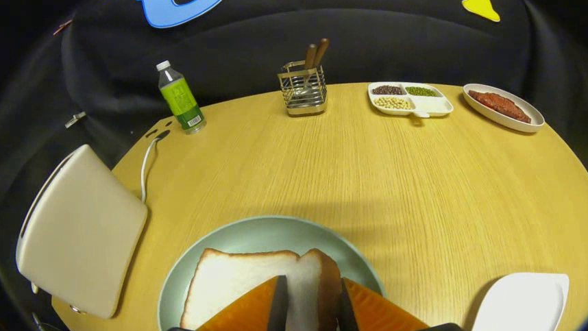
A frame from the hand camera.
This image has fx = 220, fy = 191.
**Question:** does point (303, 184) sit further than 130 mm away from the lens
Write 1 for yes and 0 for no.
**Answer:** 1

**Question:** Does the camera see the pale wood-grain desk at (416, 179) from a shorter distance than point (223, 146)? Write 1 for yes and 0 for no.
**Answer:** 1

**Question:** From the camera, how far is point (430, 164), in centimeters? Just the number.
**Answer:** 25.3

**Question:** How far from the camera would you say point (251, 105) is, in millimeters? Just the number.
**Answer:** 534

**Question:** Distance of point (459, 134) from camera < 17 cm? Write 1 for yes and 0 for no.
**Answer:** 0

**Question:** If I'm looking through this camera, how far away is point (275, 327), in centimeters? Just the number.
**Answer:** 7.6

